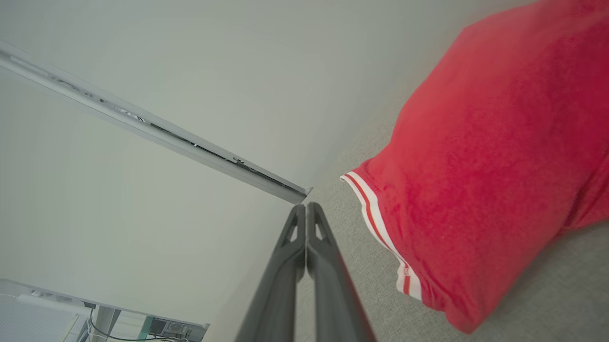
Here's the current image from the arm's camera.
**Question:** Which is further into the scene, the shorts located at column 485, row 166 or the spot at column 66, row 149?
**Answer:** the spot at column 66, row 149

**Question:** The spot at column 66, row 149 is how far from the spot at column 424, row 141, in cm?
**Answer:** 78.4 centimetres

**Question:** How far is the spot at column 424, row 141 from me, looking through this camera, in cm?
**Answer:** 16.9 centimetres

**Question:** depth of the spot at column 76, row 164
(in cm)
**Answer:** 58.7 centimetres

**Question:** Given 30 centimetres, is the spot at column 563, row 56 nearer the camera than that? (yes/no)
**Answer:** yes

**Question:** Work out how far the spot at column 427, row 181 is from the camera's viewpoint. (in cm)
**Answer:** 15.3 centimetres

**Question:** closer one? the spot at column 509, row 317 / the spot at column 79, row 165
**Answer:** the spot at column 509, row 317

